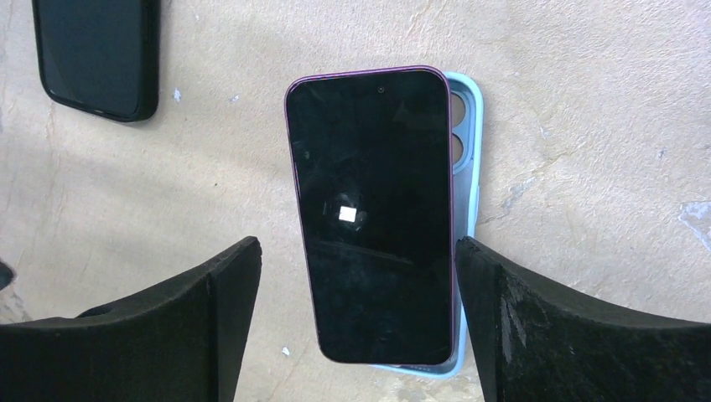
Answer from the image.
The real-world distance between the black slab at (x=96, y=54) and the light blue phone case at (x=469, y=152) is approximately 8.1 in.
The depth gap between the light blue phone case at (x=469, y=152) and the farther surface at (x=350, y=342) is 1.0 in.
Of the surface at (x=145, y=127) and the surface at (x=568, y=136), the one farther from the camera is the surface at (x=145, y=127).
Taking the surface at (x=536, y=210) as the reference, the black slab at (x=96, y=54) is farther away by 1.2 in.
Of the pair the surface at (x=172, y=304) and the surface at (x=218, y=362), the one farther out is the surface at (x=218, y=362).
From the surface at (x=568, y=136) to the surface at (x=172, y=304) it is 6.3 in.
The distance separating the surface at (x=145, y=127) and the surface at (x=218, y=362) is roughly 6.6 in.
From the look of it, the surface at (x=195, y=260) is 9.0 in from the camera.
